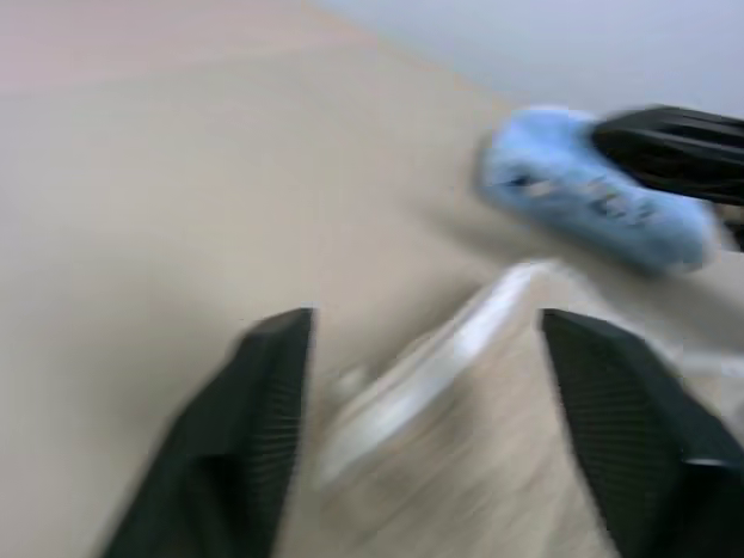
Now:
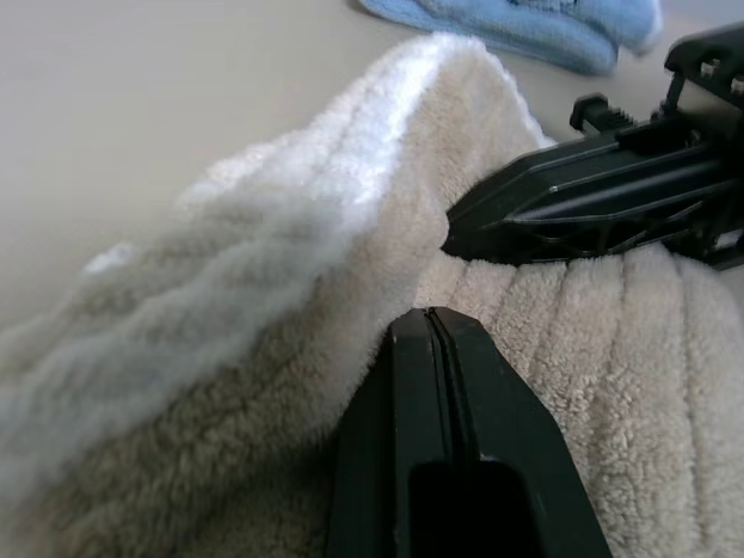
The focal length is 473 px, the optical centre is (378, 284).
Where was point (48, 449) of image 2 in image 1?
[356, 454]
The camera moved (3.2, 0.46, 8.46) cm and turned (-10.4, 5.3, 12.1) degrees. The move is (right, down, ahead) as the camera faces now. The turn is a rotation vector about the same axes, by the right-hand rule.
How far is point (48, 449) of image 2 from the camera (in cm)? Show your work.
In image 1: (356, 454)
Lens distortion: too large to triangulate
Estimated depth ≈ 6.1 cm
